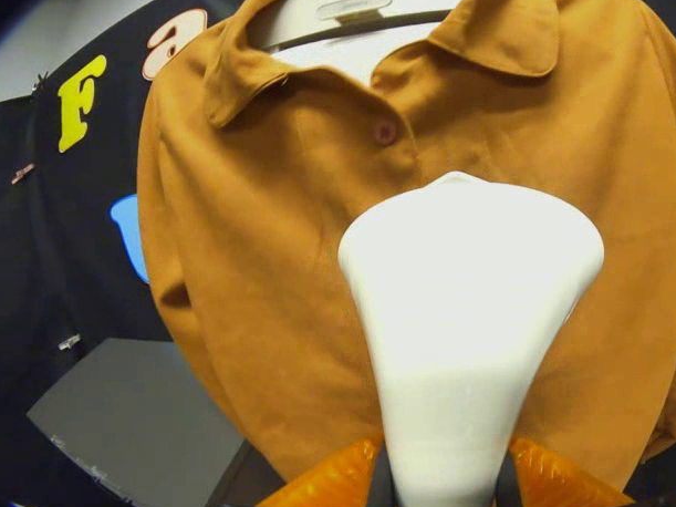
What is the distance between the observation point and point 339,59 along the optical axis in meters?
0.188

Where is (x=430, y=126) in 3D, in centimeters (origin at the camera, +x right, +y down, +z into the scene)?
(4.5, -7.8, 17.7)

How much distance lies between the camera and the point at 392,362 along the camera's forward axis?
0.364 ft

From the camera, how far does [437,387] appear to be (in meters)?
0.102

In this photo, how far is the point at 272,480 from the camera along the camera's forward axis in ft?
1.204

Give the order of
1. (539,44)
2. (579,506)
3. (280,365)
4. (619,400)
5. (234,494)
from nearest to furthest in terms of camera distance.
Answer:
(579,506) → (539,44) → (619,400) → (280,365) → (234,494)

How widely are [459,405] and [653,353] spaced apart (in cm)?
17.0

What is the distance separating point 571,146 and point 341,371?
0.218m

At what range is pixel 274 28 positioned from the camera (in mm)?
204

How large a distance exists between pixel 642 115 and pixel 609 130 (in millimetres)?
25

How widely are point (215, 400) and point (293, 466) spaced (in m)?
0.099

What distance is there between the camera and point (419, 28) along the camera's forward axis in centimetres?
17.2

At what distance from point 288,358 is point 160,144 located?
0.213 m

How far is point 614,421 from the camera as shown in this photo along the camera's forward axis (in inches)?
6.82

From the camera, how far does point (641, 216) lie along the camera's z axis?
0.471ft

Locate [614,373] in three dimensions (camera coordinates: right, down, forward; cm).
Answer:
(17.1, 8.9, 16.9)

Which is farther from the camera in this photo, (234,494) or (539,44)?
(234,494)

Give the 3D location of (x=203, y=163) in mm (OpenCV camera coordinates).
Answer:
(-99, -72, 237)

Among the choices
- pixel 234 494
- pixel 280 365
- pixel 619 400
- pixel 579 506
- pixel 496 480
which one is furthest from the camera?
pixel 234 494

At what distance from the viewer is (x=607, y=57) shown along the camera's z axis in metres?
0.126

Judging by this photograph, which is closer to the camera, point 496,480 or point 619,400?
point 496,480

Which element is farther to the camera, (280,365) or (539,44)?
(280,365)

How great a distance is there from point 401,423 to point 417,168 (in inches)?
5.63
